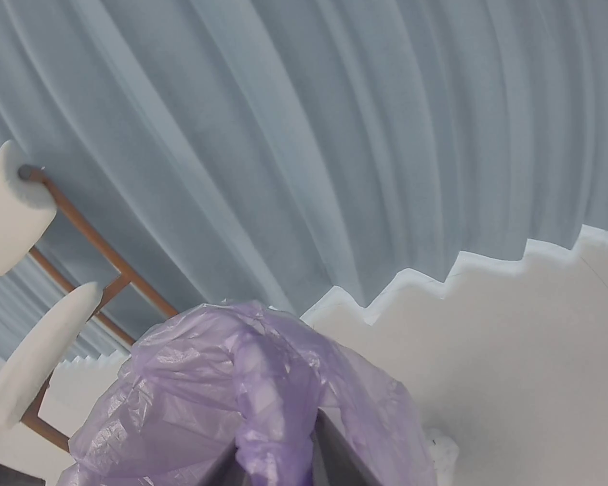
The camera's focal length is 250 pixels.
distance from the surface at (276, 141) to the surface at (383, 69) in cm? A rough figure will do. Answer: 24 centimeters
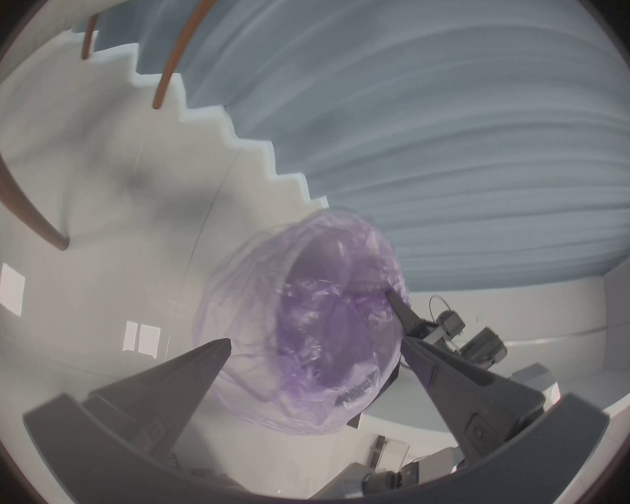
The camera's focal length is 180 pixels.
distance from the surface at (461, 132) to the surface at (277, 225) in cm? A rough figure will do. Answer: 69 centimeters
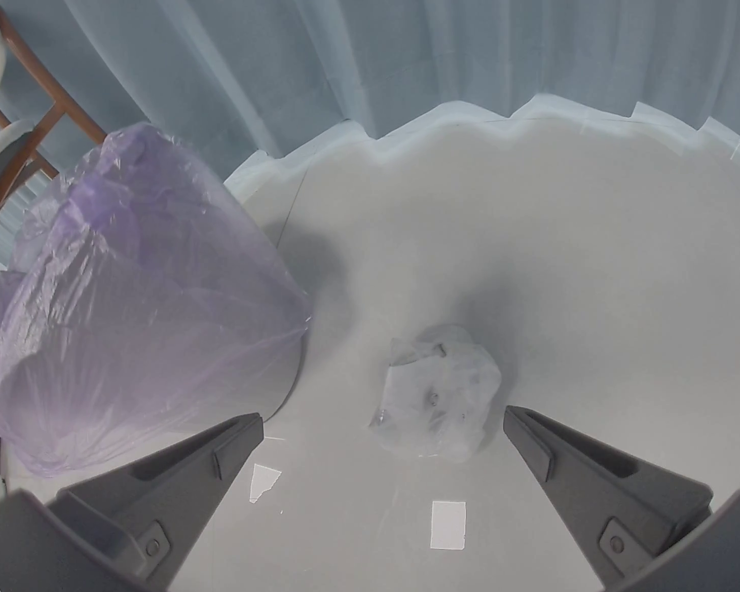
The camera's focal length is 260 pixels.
distance from the surface at (439, 451) to the surface at (536, 318) in cm? A rough figure will do. Answer: 15 centimeters
